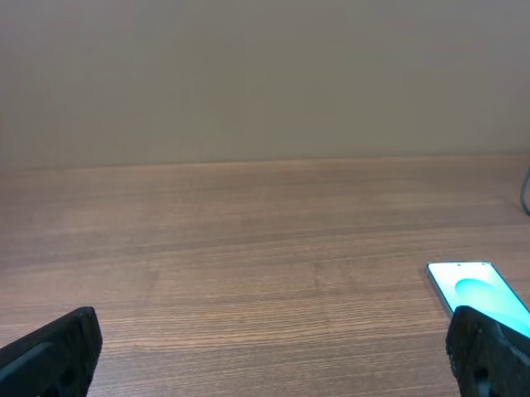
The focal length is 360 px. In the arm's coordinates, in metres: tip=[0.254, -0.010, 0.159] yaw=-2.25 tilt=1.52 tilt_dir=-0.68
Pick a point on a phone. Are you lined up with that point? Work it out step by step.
Phone: pixel (468, 281)
Going straight down, the gripper lands: below the image
Error right in the image ≈ 0.195 m
Error up in the image ≈ 0.204 m
Image right, in the arm's axes = (cos(yaw), sin(yaw)) = (cos(-2.25), sin(-2.25)) = (-0.628, -0.778)
Image up, in the arm's axes = (-sin(yaw), cos(yaw)) = (0.778, -0.628)
Move = error right × image right + error up × image up = 0.195 × (-0.628, -0.778) + 0.204 × (0.778, -0.628) = (0.036, -0.280) m
Target = tip + move = (0.254, -0.010) + (0.036, -0.280) = (0.290, -0.290) m
Distance to move = √(0.036² + (-0.280)²) = 0.282 m
Lined up (within 0.02 m)? 0.282 ≥ 0.02, so no
